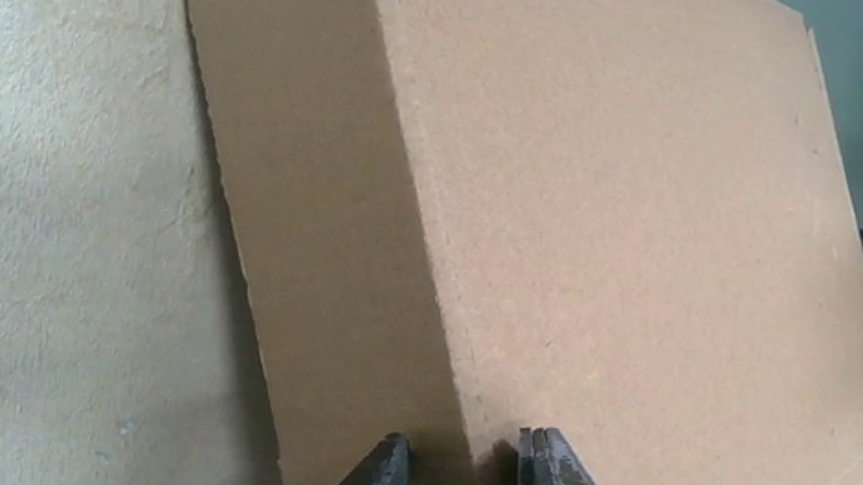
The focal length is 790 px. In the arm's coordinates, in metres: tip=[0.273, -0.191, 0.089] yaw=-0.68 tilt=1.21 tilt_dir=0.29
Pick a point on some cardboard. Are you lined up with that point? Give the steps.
Cardboard: at (520, 114)
Spot straight below the gripper: (476, 439)
Error right in the image ~ 0.021 m
Error up in the image ~ 0.067 m
Image right, in the arm's axes = (cos(yaw), sin(yaw)) = (cos(-0.68), sin(-0.68)) = (0.778, -0.629)
Image up, in the arm's axes = (-sin(yaw), cos(yaw)) = (0.629, 0.778)
Move = error right * image right + error up * image up = 0.021 * (0.778, -0.629) + 0.067 * (0.629, 0.778) = (0.058, 0.039) m
Target = tip + move = (0.273, -0.191) + (0.058, 0.039) = (0.331, -0.152) m
Distance to move = sqrt(0.058**2 + 0.039**2) = 0.070 m
Lined up (within 0.02 m)? 0.070 >= 0.02, so no
